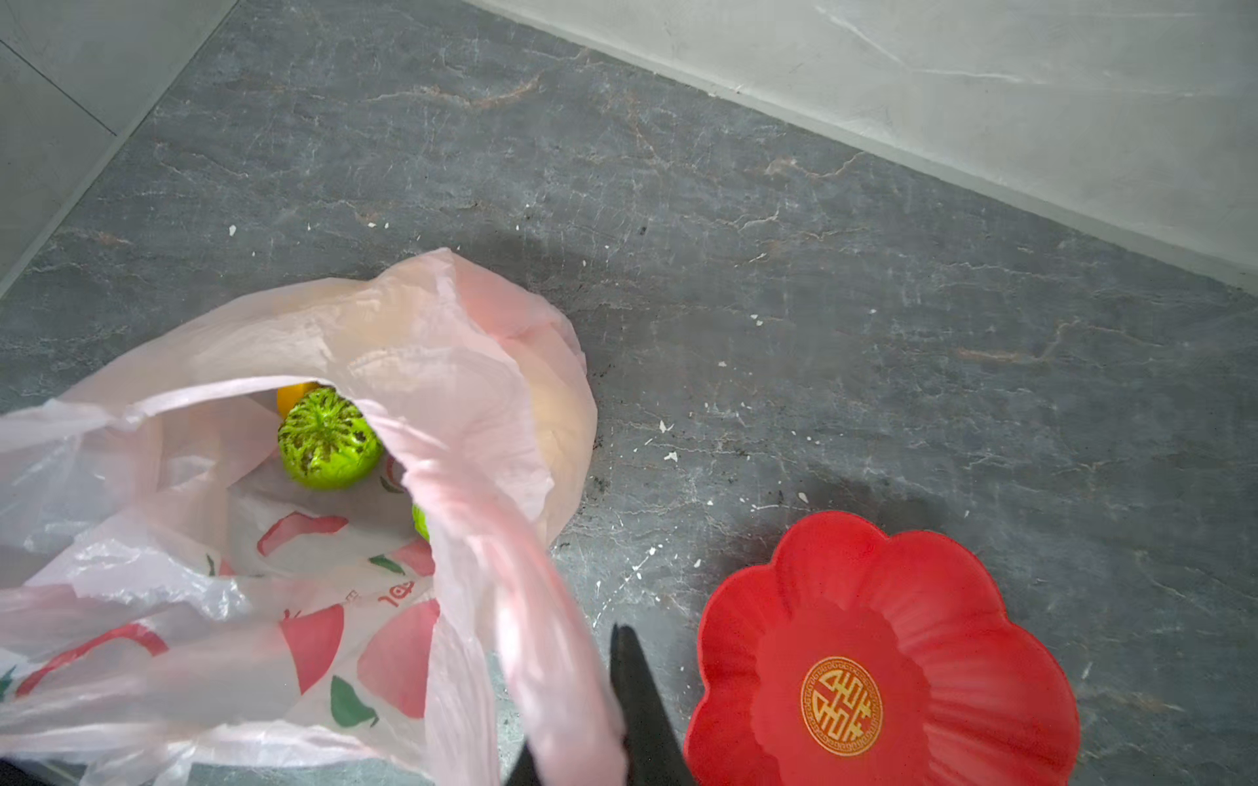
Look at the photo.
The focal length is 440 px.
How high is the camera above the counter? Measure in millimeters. The lens's height over the counter is 369 millimetres.
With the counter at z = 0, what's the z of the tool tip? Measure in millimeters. The tool tip's height over the counter is 265 millimetres.
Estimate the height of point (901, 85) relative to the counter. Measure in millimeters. Measured up from the counter, point (901, 85) is at 40 millimetres.
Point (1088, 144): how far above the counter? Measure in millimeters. Measured up from the counter, point (1088, 144) is at 43 millimetres.
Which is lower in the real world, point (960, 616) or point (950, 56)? Of point (960, 616) and point (950, 56), point (960, 616) is lower.
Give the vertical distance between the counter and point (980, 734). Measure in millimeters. Measured up from the counter, point (980, 734) is at 22 millimetres.
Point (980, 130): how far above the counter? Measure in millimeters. Measured up from the counter, point (980, 130) is at 27 millimetres.
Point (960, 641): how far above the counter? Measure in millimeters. Point (960, 641) is 27 millimetres above the counter.
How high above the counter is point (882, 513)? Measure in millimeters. Relative to the counter, the height of point (882, 513) is 0 millimetres.
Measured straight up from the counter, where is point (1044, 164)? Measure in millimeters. Relative to the counter, the height of point (1044, 164) is 17 millimetres.
